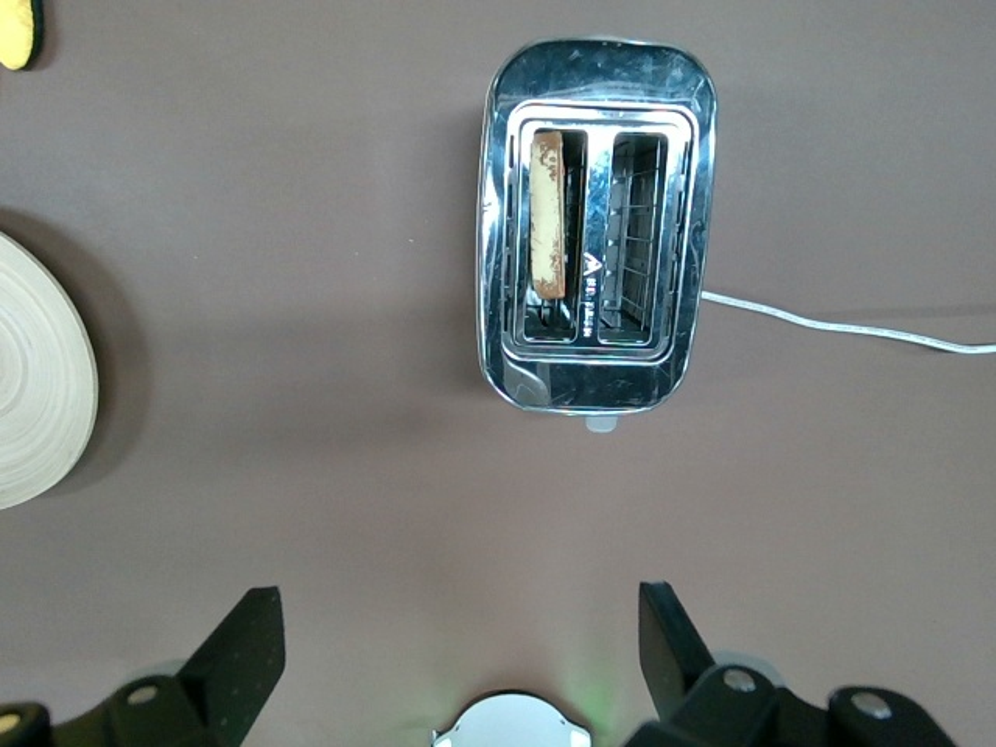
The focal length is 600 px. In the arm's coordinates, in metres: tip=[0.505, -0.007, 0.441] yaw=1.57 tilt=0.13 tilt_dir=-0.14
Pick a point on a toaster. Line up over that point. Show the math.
Toaster: pixel (599, 125)
Where the gripper would land: (489, 367)
Gap right in the image: about 0.074 m
Gap up in the image: about 0.159 m
Image right, in the arm's axes = (cos(yaw), sin(yaw)) = (cos(1.57), sin(1.57)) = (0.001, 1.000)
Image up, in the arm's axes = (-sin(yaw), cos(yaw)) = (-1.000, 0.001)
Move = gap right * image right + gap up * image up = 0.074 * (0.001, 1.000) + 0.159 * (-1.000, 0.001) = (-0.159, 0.074) m
New position = tip + move = (0.505, -0.007) + (-0.159, 0.074) = (0.346, 0.067) m
Distance to move = sqrt((-0.159)^2 + 0.074^2) = 0.175 m
Lined up before the move (within 0.02 m)? 0.175 >= 0.02, so no
